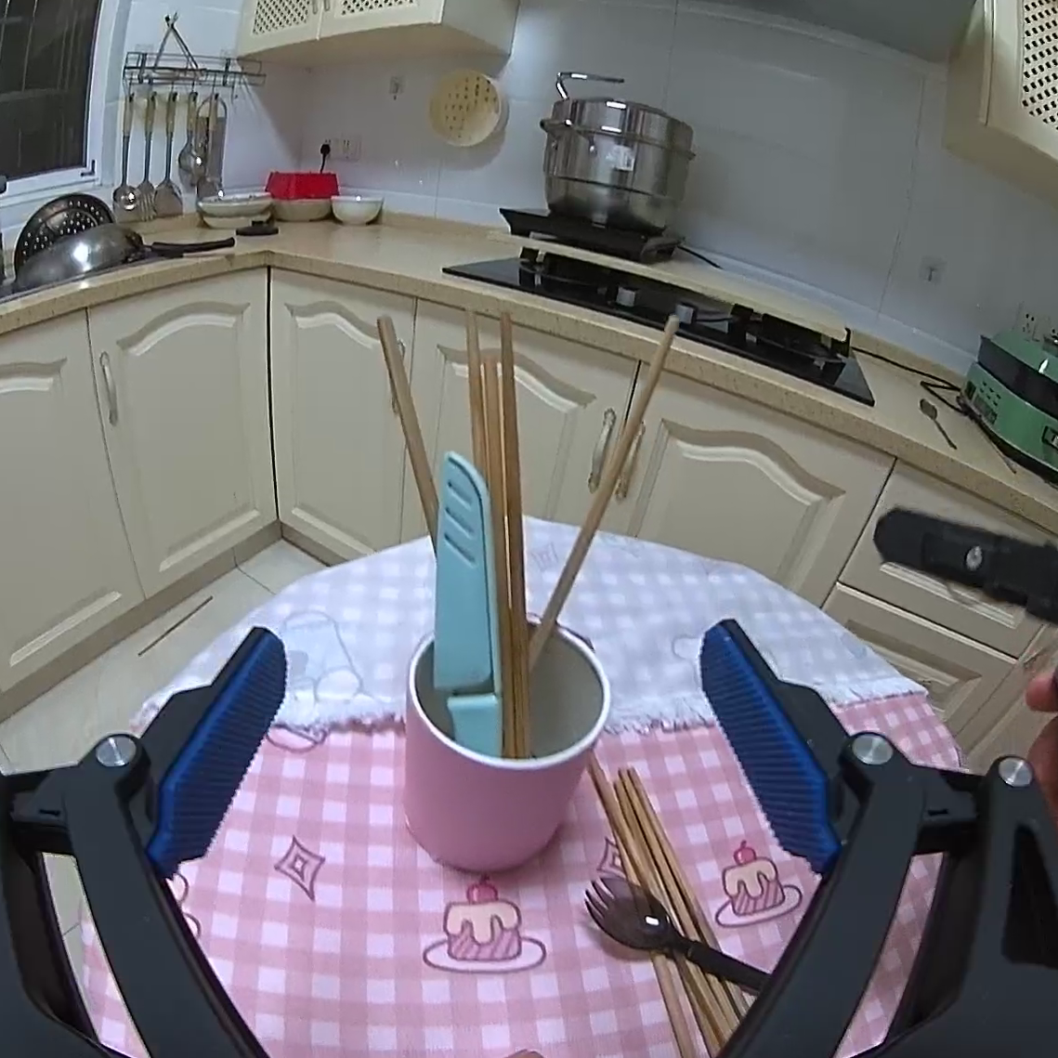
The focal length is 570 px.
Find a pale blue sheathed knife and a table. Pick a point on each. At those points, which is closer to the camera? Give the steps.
Pale blue sheathed knife: pixel (465, 588), depth ≈ 22.3 cm
Table: pixel (337, 922), depth ≈ 19.7 cm
Depths: 19.7 < 22.3
Closer to the camera: table
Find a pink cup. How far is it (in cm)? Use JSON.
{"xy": [501, 774], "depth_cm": 18.2}
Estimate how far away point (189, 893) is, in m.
0.189
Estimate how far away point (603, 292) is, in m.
0.942
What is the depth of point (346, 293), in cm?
103.8
